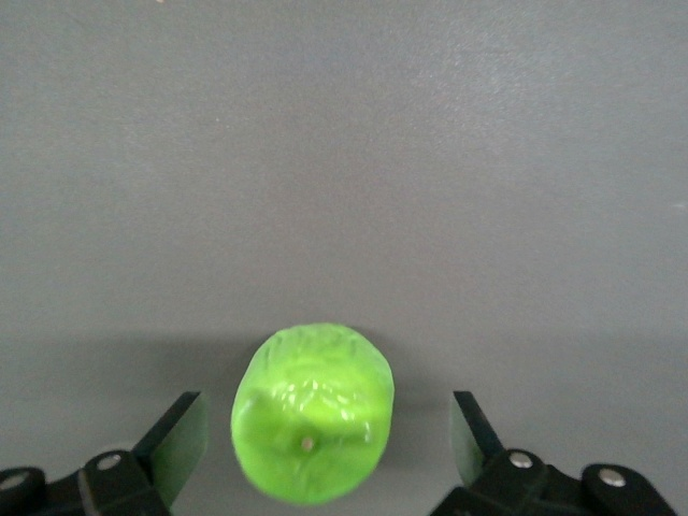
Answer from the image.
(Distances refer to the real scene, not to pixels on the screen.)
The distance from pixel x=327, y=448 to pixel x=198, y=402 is 4.9 centimetres.
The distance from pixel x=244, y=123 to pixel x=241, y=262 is 7.5 centimetres.
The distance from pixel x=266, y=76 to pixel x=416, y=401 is 19.4 centimetres.
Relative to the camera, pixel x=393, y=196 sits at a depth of 22.2 centimetres.
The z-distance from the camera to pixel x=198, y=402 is 14.4 centimetres.
